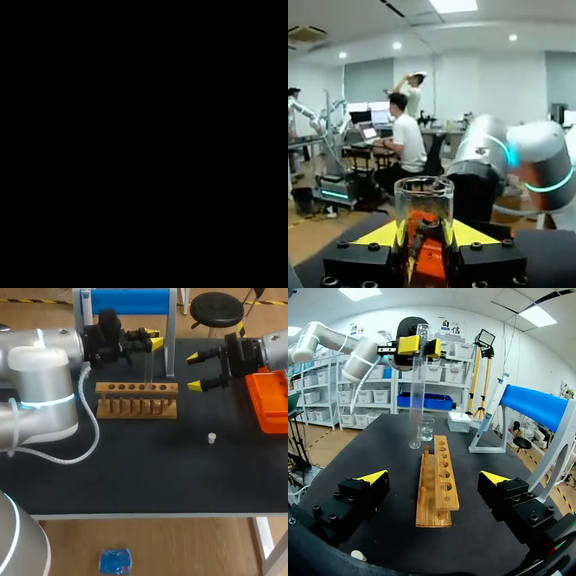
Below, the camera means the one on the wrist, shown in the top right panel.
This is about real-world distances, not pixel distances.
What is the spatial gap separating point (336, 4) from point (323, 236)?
112.58 inches

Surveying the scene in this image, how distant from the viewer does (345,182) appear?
2497mm

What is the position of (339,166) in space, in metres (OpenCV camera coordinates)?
(-1.158, 0.299, 2.774)

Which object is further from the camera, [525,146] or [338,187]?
[338,187]

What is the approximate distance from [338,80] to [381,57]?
1407mm

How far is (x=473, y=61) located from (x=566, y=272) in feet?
16.76

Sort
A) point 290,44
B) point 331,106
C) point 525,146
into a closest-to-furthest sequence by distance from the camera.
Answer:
point 525,146 → point 331,106 → point 290,44

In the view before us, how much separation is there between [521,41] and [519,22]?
0.99 meters

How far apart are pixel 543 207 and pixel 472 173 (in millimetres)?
238

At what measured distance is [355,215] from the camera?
94.16 inches

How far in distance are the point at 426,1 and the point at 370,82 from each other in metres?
3.28

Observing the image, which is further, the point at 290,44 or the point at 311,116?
the point at 290,44

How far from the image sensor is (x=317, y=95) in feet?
17.06

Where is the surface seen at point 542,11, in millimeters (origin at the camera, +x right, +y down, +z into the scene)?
(1695, -1975, 2811)

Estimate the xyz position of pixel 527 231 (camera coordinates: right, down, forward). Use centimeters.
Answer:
(28.9, 26.6, 62.8)

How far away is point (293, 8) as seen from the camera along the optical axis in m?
2.37

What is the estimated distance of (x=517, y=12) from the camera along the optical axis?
2965 mm

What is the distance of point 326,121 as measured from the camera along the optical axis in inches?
112.74

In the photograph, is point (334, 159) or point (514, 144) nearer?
point (514, 144)

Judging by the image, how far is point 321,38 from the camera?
3783 mm

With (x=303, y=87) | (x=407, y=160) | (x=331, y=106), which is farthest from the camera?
(x=303, y=87)

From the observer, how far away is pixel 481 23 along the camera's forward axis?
11.077 feet

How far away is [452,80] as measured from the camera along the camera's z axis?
5180 millimetres
